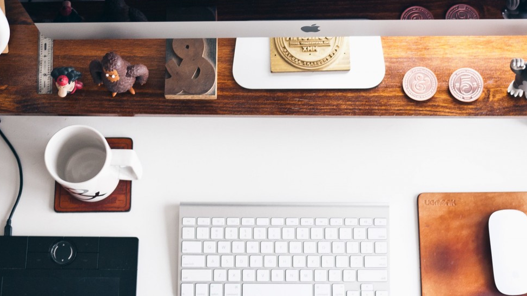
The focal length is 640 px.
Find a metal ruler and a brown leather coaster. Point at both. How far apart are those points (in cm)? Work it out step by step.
Metal ruler: pixel (44, 65), depth ≈ 77.0 cm
Brown leather coaster: pixel (104, 204), depth ≈ 83.2 cm
Offset across the image ≈ 18.7 cm
Depth offset = 83.2 - 77.0 = 6.2 cm
Straight-line distance = √(offset across the image² + depth offset²) = √(18.7² + 6.2²) = 19.7 cm
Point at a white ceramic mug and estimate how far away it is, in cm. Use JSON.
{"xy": [89, 163], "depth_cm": 82.1}
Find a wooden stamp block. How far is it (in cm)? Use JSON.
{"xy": [309, 54], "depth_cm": 77.5}
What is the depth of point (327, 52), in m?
0.775
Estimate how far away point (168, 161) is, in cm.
85.1
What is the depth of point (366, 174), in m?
0.848
